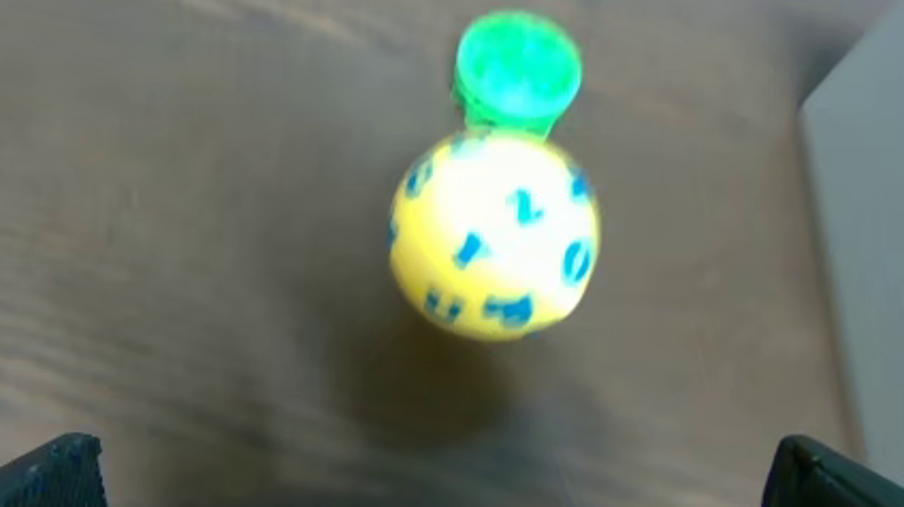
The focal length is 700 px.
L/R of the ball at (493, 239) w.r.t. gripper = Right.
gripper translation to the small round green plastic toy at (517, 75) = Right: 4 centimetres; up: 1 centimetre; forward: 21 centimetres.
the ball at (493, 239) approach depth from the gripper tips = 10 centimetres.
